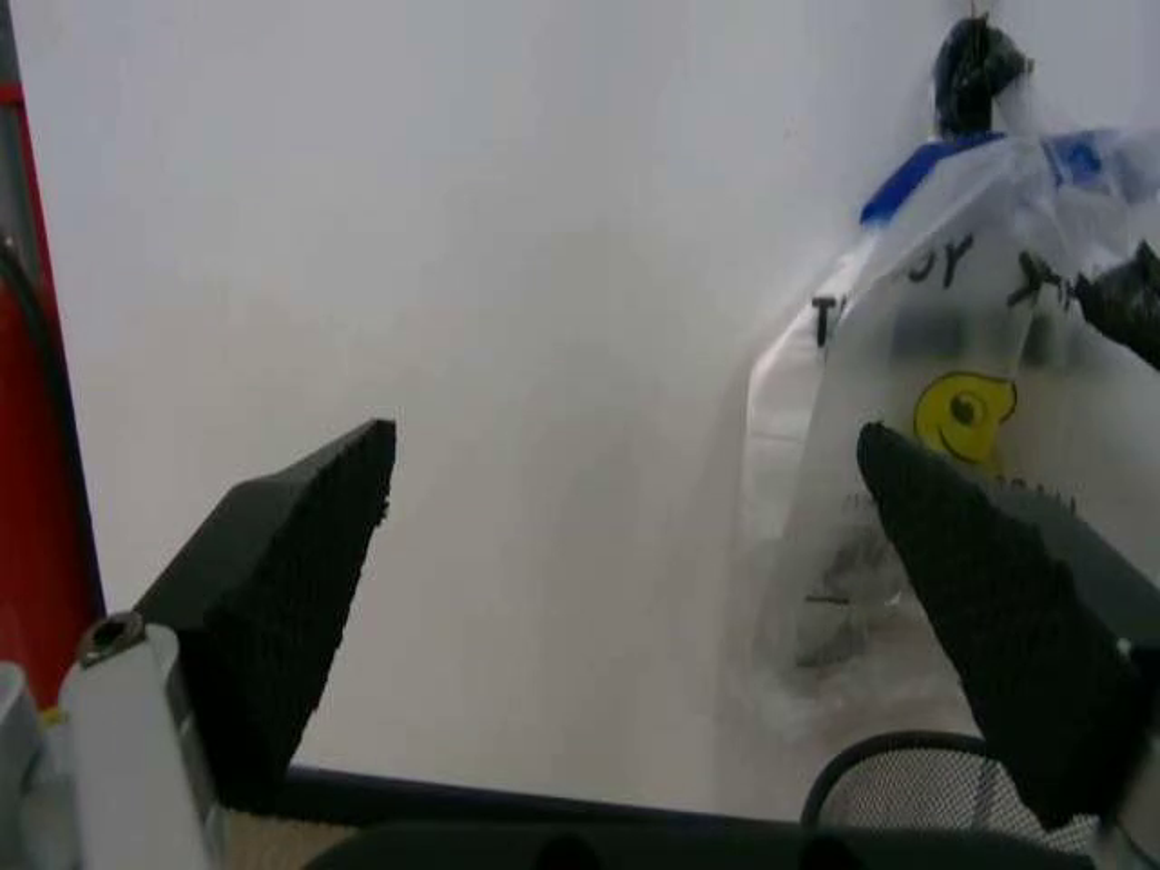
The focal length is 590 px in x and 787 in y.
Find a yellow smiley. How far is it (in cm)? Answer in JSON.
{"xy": [961, 412], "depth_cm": 45.6}
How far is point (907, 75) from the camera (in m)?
0.450
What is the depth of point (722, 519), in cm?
51.5
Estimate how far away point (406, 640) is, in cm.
56.7
